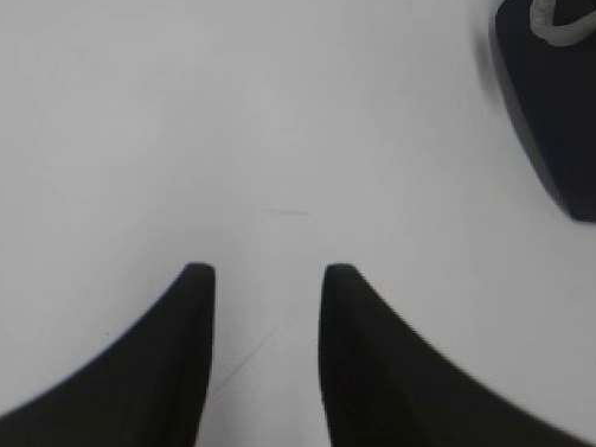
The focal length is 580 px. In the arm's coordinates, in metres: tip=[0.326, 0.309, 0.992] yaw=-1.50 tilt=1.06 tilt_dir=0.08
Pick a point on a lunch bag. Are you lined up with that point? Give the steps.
Lunch bag: pixel (582, 101)
Where the gripper would land if lowered straight down: below the picture
Offset right in the picture ≈ 0.220 m
Offset up in the picture ≈ 0.248 m
Picture right, in the arm's axes = (cos(yaw), sin(yaw)) = (cos(-1.50), sin(-1.50)) = (0.071, -0.997)
Picture up, in the arm's axes = (-sin(yaw), cos(yaw)) = (0.997, 0.071)
Move = offset right * picture right + offset up * picture up = 0.220 * (0.071, -0.997) + 0.248 * (0.997, 0.071) = (0.263, -0.202) m
New position = tip + move = (0.326, 0.309) + (0.263, -0.202) = (0.589, 0.107) m
Distance to move = sqrt(0.263^2 + (-0.202)^2) = 0.332 m
Lined up (within 0.02 m)? 0.332 >= 0.02, so no
